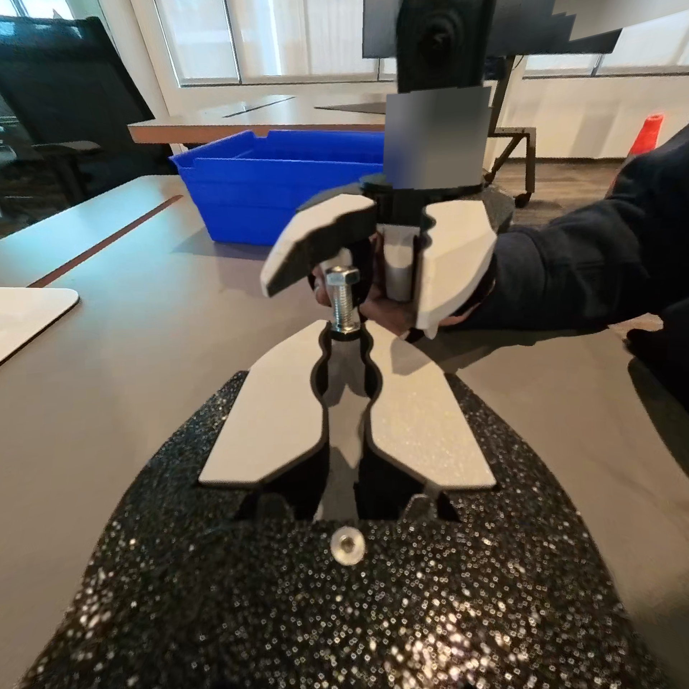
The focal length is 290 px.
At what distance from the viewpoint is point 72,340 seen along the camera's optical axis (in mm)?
259

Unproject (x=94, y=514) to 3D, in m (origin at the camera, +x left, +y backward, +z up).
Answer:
(0.134, -0.155, -0.091)

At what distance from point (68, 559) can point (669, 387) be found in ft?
1.254

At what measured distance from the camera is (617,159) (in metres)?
3.343

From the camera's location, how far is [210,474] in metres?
0.065

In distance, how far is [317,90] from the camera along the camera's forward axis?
10.328 ft

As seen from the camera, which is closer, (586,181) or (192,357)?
(192,357)

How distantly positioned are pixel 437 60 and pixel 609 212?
0.651 feet

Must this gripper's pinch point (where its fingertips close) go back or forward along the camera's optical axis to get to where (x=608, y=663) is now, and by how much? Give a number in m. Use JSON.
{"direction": "back", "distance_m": 0.106}

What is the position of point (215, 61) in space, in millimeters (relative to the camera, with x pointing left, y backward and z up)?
(1379, -3099, 3038)

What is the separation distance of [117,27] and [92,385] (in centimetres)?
447.0

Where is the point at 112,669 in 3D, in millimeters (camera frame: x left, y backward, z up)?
(30, -38, -42)

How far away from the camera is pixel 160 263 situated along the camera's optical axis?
36.6cm

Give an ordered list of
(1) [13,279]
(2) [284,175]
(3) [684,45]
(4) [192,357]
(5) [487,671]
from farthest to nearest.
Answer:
(3) [684,45]
(1) [13,279]
(2) [284,175]
(4) [192,357]
(5) [487,671]

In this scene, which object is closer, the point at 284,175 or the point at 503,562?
the point at 503,562

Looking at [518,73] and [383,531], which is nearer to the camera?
[383,531]

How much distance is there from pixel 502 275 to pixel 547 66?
418.5cm

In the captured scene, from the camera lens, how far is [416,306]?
0.306ft

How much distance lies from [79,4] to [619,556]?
15.637ft

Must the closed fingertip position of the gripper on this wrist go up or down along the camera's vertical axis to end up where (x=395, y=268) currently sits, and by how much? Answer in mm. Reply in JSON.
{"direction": "up", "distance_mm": 37}

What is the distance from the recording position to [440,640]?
0.040 metres

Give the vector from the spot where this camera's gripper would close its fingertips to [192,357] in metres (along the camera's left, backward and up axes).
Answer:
(0.127, -0.097, -0.020)

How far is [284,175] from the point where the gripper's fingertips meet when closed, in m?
0.255

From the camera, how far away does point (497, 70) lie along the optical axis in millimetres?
1988

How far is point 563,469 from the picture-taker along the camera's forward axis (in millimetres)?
169

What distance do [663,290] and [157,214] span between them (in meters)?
0.665

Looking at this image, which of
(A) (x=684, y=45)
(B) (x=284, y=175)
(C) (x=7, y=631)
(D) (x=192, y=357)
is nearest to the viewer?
(C) (x=7, y=631)
